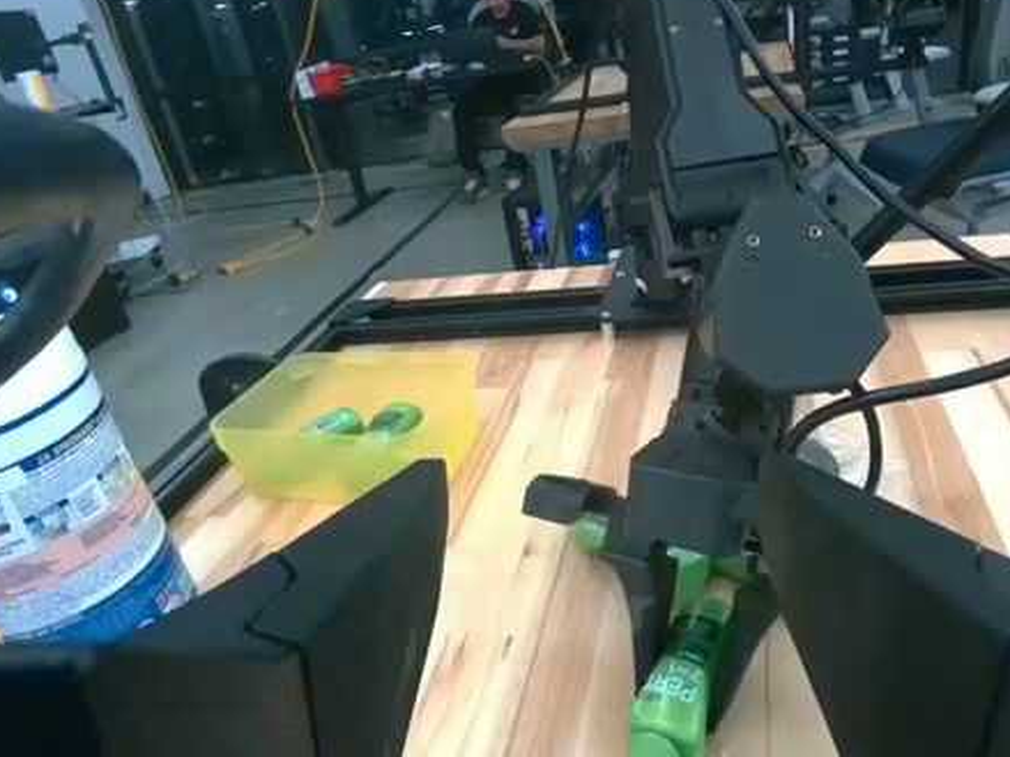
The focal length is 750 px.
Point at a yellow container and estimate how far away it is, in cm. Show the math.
Pixel: (295, 465)
Edge pixels: (212, 427), (475, 427)
Size in pixels = 475 − 212 = 263 px
Physical size ≈ 20.3 cm
Depth = focal length × physical size ÷ size in pixels = 750 × 20.3 ÷ 263 = 57.9 cm
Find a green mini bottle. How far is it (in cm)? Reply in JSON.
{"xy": [668, 709], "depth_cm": 32.7}
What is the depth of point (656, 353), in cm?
71.1
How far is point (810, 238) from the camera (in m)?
0.285
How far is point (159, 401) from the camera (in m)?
2.831
